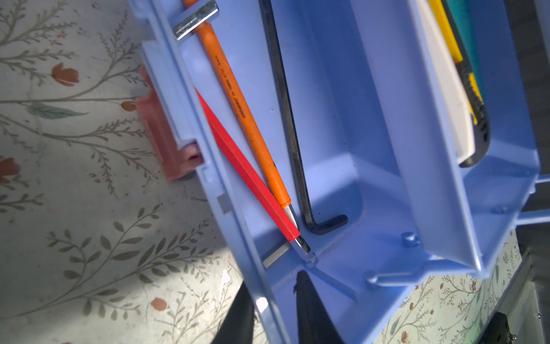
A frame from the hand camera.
Query: In this picture, how far from the camera is the spot at pixel (72, 180) in mm?
Result: 105 mm.
Query: Now determine: the spot at pixel (484, 125) or the spot at pixel (225, 328), which is farther from the camera?
Result: The spot at pixel (484, 125).
Query: Which one is deeper in the image, the spot at pixel (222, 213) or the spot at pixel (252, 192)?
Result: The spot at pixel (252, 192).
